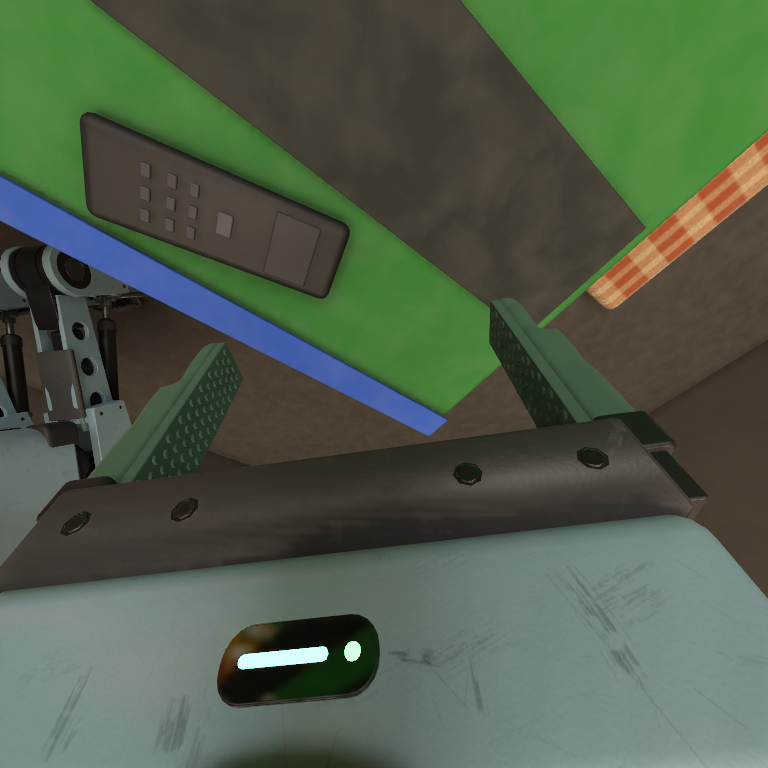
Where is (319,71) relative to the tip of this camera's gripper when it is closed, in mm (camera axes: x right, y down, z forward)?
(-31, -184, 76)

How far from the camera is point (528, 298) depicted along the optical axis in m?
0.336

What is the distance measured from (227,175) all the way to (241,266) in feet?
0.216

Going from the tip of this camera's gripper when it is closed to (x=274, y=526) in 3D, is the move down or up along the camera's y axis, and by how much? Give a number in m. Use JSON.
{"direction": "down", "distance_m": 0.041}

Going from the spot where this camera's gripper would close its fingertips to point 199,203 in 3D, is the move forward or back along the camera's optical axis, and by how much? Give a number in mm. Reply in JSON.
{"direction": "forward", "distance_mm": 111}

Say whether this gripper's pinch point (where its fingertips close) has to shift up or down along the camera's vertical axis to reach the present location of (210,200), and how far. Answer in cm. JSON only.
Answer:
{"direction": "up", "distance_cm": 11.8}

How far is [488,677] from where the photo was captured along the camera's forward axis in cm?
3.7

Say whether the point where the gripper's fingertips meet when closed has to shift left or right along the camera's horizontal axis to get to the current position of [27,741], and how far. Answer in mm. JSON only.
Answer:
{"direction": "left", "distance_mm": 29}

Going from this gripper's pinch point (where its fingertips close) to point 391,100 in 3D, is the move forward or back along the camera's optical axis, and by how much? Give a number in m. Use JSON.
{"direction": "forward", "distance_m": 0.087}

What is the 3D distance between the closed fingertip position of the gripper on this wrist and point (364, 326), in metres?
0.205

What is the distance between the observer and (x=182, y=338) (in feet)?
3.956

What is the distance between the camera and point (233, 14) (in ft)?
0.688

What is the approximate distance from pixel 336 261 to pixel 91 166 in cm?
17.8

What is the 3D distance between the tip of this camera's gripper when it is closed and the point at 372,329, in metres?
0.207

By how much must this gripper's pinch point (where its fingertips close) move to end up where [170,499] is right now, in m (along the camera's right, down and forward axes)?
(-0.029, 0.040, -0.086)

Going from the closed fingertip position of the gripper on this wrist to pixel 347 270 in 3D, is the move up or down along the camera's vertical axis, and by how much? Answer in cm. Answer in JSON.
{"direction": "up", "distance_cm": 8.4}

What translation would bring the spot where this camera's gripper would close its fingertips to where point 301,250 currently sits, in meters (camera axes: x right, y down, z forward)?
(-0.056, -0.090, 0.133)

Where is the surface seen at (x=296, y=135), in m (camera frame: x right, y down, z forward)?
(-0.062, -0.175, 0.248)

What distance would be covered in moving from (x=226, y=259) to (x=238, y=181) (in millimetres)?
60

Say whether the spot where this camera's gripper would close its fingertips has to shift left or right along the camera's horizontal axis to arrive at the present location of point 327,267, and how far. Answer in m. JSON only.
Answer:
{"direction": "left", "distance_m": 0.037}
